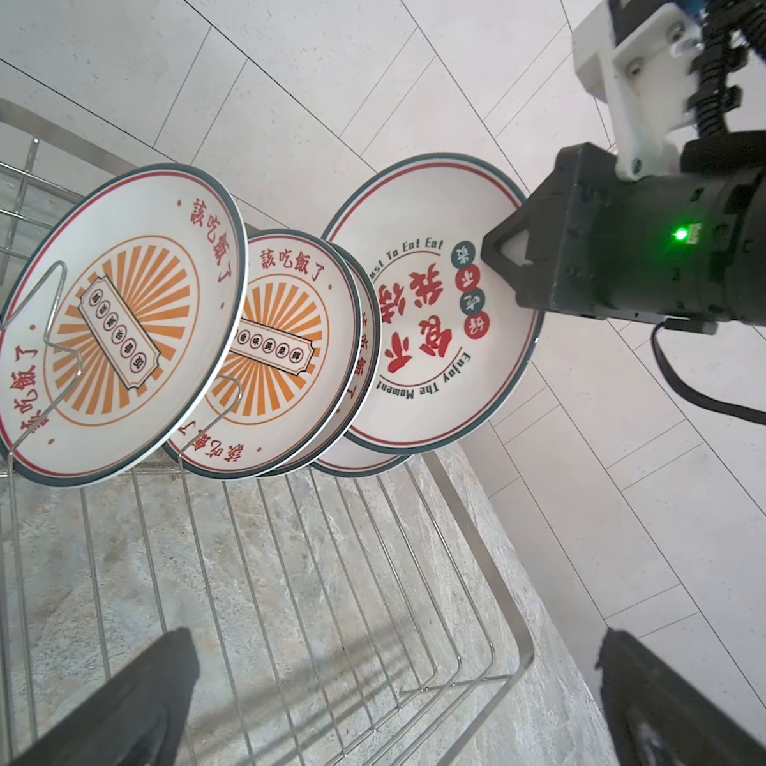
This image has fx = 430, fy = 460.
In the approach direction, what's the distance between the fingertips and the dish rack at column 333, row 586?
8.2in
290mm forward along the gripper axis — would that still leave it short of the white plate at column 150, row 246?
no
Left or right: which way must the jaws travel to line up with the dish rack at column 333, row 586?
left
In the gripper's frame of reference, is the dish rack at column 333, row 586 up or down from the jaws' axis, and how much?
8.2in down
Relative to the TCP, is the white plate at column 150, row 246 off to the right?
no
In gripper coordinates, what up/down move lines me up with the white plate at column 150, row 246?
2.1in up
